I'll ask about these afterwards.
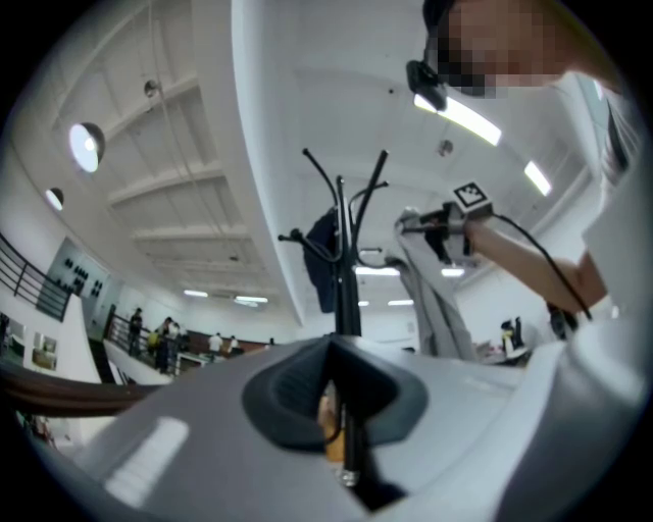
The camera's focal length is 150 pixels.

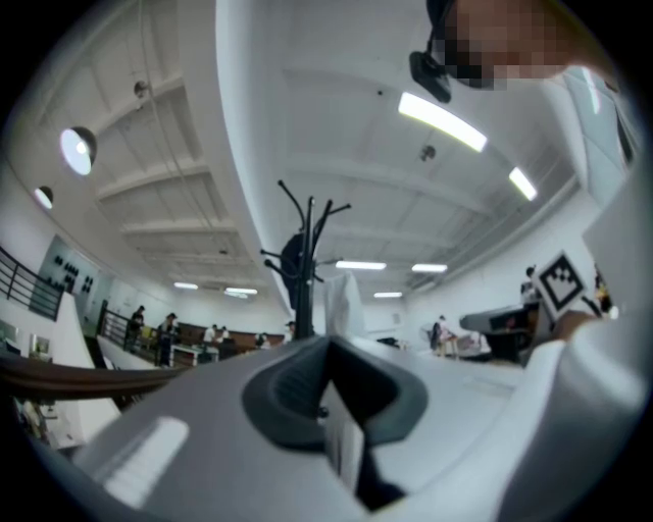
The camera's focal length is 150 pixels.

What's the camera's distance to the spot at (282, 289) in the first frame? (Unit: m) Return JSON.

{"estimate_m": 2.43}

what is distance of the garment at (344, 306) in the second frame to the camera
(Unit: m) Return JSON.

{"estimate_m": 0.37}

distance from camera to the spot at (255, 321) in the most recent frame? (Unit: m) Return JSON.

{"estimate_m": 5.32}

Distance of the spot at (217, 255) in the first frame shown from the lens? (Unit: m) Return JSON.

{"estimate_m": 3.92}

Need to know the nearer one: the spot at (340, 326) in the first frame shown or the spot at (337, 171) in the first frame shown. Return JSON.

{"estimate": "spot at (340, 326) in the first frame shown"}

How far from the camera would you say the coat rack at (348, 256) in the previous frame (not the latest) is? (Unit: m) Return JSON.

{"estimate_m": 0.31}

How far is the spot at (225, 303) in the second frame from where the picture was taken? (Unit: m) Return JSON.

{"estimate_m": 5.26}

